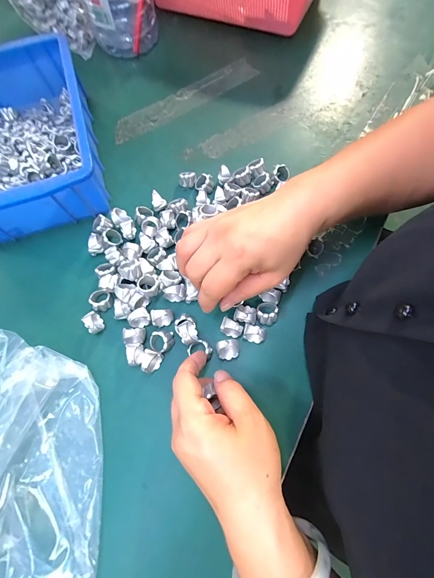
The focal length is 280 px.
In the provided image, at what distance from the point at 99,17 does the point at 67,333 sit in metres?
0.438

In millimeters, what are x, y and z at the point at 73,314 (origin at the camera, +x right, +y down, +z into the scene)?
(-154, 27, 303)

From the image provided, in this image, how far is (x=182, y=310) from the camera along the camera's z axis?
0.968ft

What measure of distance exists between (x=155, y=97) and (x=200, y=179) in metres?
0.171

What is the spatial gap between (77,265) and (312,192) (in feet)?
0.852

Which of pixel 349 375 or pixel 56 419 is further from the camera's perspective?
pixel 56 419

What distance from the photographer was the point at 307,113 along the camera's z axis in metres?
0.380

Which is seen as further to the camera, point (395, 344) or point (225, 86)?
point (225, 86)

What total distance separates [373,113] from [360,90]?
47 millimetres

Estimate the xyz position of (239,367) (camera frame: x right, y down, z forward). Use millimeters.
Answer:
(22, 75, 272)

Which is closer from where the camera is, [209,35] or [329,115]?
[329,115]

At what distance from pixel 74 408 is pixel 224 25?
1.893 ft

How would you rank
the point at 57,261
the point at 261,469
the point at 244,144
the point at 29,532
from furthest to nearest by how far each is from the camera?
1. the point at 244,144
2. the point at 57,261
3. the point at 29,532
4. the point at 261,469

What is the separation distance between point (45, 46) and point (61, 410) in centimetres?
43.5

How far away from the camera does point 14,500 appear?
233mm

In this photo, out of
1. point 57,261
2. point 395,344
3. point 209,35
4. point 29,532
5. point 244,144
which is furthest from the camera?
point 209,35

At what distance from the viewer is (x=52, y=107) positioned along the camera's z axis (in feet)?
1.292

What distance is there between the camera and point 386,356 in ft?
0.550

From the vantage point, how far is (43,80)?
0.384 metres

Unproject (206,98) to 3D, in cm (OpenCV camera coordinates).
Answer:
(-1.5, -26.9, 39.8)

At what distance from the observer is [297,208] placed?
22.5 cm

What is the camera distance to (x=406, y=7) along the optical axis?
17.36 inches

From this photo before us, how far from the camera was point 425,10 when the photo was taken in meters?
0.440
